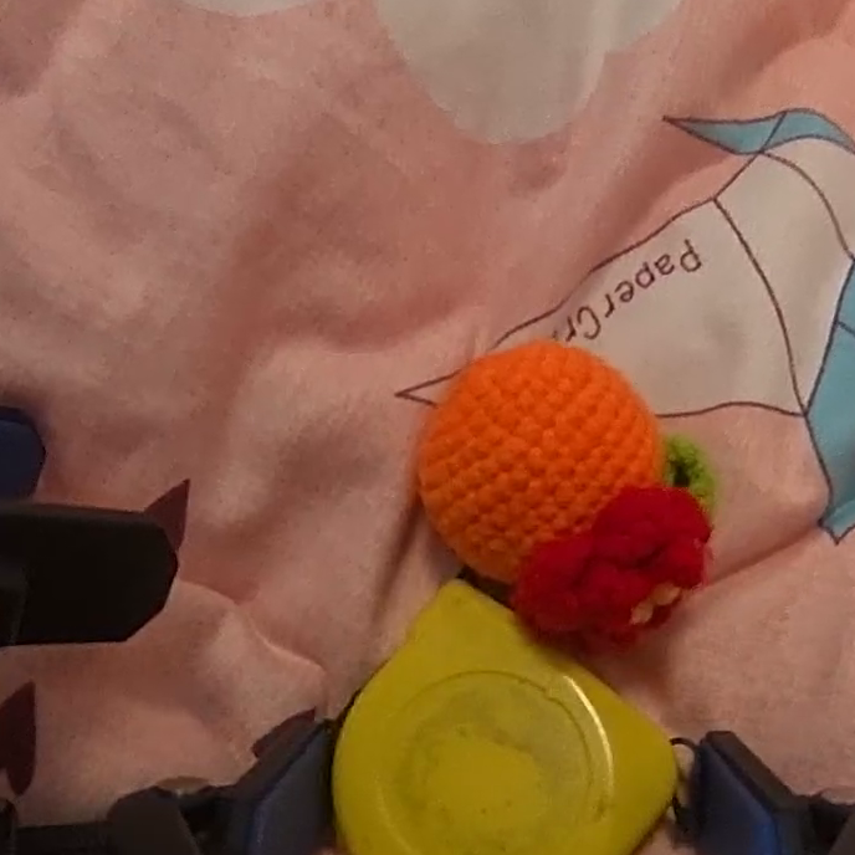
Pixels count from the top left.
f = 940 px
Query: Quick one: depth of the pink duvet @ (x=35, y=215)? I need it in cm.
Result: ~12 cm.
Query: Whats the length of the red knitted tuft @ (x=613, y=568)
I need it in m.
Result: ~0.03 m.
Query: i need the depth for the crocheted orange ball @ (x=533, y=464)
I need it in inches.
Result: ~5 in.
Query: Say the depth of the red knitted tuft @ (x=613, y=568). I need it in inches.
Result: ~5 in.
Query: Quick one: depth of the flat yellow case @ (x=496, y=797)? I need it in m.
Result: ~0.12 m.
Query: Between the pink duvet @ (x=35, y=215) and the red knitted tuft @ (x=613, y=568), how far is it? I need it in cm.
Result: ~10 cm.
